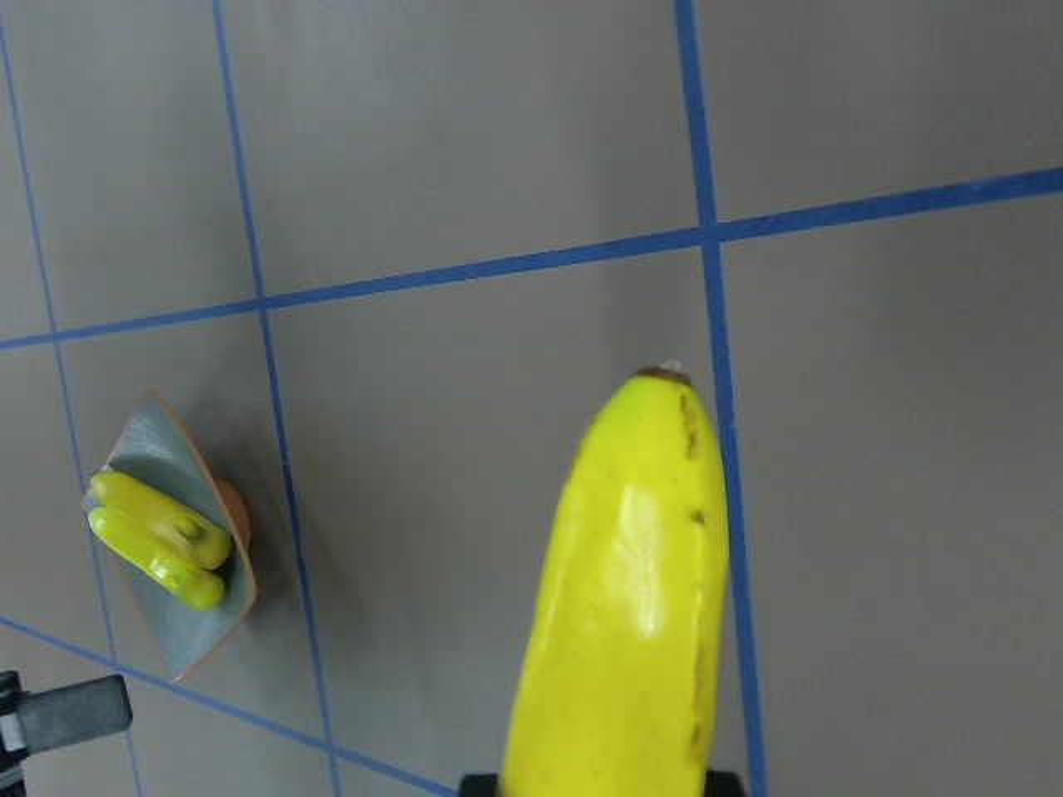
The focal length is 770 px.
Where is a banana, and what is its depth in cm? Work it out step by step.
Location: (615, 706)
Edge pixels: (541, 574), (722, 603)
Span in the image = sqrt((722 - 541)**2 + (603 - 574)**2) = 183 px
Actual span ~ 3.6 cm
Distance from the camera = focal length * actual span / span in the image = 770 * 3.6 / 183 = 15.1 cm
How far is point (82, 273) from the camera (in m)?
0.838
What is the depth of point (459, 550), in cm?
55.8
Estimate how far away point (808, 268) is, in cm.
38.0
